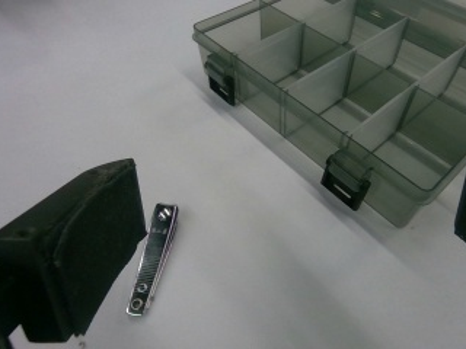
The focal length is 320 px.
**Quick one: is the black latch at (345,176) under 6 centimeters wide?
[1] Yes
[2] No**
[1]

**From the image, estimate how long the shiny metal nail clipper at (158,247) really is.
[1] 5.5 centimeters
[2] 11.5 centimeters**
[1]

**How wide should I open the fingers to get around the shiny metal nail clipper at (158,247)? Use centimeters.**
1.2 centimeters

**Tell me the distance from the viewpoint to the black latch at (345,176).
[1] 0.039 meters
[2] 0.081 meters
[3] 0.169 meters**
[3]

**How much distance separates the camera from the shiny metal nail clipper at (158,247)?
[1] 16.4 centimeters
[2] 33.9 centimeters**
[1]

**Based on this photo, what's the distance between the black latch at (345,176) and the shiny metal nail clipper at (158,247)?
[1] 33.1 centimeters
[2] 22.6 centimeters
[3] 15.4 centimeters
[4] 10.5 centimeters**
[4]

